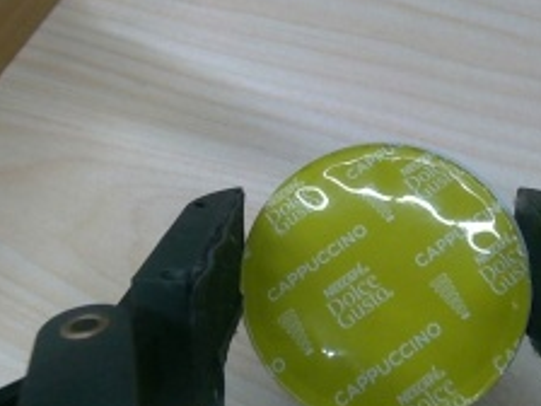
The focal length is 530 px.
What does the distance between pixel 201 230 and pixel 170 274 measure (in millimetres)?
13

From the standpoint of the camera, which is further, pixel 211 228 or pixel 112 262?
pixel 112 262

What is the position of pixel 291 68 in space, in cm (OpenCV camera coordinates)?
(0.7, -4.6, 17.9)

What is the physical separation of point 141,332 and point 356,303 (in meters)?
0.03

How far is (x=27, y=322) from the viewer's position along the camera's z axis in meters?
0.16

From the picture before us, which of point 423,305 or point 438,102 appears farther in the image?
point 438,102

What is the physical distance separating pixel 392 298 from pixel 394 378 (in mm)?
12

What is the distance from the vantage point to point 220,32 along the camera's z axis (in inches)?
7.53

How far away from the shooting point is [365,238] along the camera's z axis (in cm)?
8.2

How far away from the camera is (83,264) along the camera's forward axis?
0.533 feet

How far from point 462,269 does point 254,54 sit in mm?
128

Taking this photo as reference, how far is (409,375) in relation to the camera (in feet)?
0.25

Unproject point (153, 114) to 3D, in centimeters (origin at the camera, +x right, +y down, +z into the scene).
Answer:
(-3.9, -3.0, 18.1)

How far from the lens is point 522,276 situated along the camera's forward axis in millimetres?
78

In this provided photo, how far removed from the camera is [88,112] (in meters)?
0.19

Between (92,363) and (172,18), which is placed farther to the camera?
(172,18)

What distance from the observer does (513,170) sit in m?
0.15

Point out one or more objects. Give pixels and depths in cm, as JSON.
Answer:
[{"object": "yellow-green Cappuccino coffee capsule", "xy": [382, 264], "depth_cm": 8.0}]
